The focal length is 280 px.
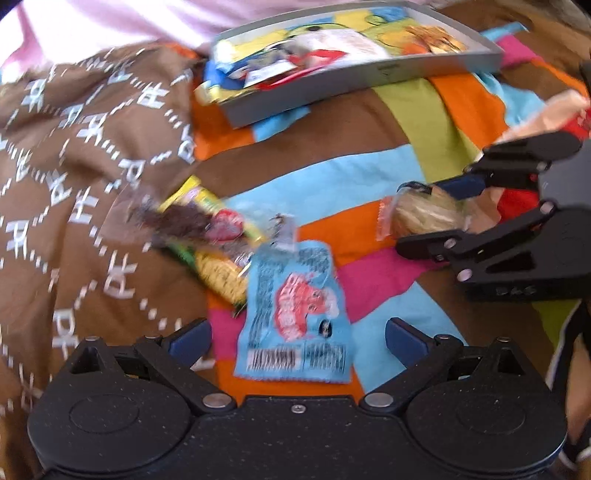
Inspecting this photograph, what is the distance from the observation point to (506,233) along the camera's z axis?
110mm

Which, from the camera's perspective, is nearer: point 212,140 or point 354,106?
point 354,106

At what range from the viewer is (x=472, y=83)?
0.220 m

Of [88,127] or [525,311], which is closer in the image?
[525,311]

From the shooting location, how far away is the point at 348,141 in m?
0.218

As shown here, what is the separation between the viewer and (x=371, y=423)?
2.08 inches

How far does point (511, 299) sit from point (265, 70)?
245 mm

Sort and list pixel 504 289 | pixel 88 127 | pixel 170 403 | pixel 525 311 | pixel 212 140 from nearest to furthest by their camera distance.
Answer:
pixel 170 403 → pixel 504 289 → pixel 525 311 → pixel 88 127 → pixel 212 140

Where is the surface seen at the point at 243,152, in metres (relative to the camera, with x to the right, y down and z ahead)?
(-0.052, -0.096, 0.244)

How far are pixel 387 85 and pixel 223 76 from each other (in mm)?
184

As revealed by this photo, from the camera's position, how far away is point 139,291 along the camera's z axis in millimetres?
154

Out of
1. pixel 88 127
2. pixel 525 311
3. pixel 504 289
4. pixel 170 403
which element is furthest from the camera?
pixel 88 127

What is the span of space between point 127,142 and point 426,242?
9.69 inches

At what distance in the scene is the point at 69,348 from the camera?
0.395 feet

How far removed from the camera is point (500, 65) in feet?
0.703

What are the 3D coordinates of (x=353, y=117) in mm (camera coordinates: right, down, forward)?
(50, -126, 228)

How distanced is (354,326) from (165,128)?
0.231 m

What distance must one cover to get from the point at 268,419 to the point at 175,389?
0.029 m

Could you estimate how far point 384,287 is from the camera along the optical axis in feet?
0.546

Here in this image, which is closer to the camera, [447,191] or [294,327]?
[294,327]

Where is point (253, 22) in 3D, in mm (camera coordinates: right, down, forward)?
(-73, -370, 321)

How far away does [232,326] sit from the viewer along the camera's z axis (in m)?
0.162

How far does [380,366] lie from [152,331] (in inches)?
5.18
